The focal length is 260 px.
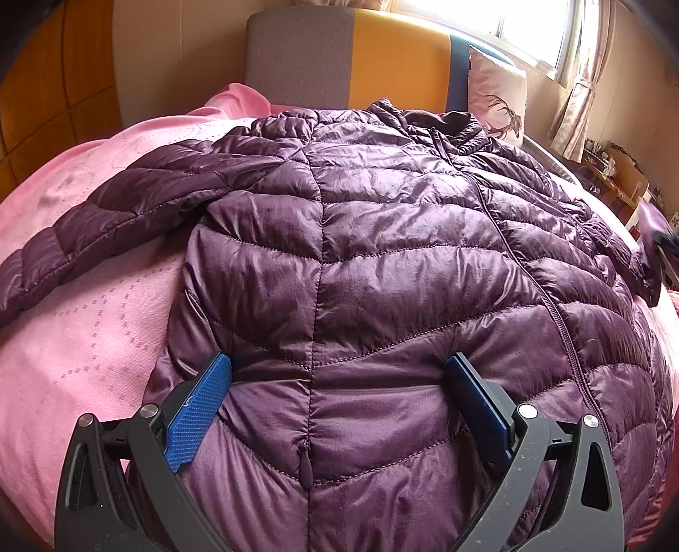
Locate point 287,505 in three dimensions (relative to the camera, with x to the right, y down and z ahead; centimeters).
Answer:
(-1.7, 7.3, 5.9)

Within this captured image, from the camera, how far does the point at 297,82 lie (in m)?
0.696

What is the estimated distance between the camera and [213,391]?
8.2cm

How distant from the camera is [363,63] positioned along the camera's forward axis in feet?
2.197

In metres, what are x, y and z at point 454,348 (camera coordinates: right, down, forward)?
(0.048, 0.030, 0.100)

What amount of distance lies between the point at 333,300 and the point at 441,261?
0.061 metres

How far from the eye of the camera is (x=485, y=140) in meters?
0.286

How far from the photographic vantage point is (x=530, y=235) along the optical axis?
16.6 cm

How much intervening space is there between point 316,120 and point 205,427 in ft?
0.965

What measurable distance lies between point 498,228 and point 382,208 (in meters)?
0.097

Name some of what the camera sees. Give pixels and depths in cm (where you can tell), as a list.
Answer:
- headboard [361,58]: 65.9 cm
- purple quilted jacket [382,255]: 12.9 cm
- pink bedspread [83,319]

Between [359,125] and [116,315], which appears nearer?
[116,315]

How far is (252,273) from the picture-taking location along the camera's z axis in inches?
4.52

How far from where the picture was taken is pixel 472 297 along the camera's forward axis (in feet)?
0.377

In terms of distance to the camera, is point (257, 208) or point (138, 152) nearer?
point (257, 208)

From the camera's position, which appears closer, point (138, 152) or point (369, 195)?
point (369, 195)

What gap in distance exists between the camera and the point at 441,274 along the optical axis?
12.3 cm

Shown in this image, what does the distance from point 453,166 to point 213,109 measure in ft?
1.832
